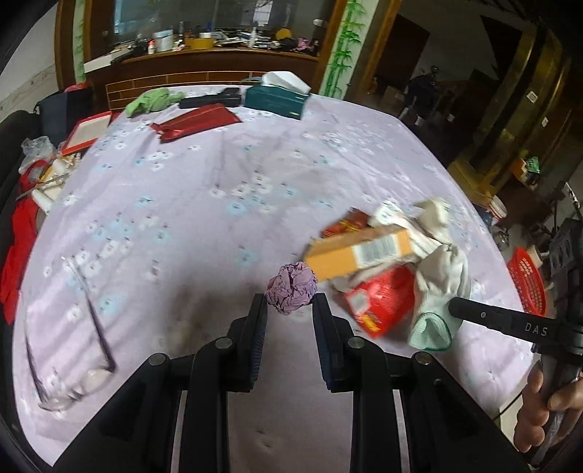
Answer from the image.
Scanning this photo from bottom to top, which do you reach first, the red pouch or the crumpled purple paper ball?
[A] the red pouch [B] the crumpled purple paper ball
[B] the crumpled purple paper ball
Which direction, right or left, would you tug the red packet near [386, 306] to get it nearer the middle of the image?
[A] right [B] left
[B] left
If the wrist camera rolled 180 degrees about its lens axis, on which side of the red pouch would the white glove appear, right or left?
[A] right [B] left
[B] left
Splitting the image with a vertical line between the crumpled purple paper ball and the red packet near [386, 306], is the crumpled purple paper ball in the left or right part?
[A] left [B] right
[A] left
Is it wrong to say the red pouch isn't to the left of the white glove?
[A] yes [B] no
[A] yes
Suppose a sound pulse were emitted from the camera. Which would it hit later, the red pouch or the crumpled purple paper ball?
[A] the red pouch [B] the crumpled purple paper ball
[A] the red pouch
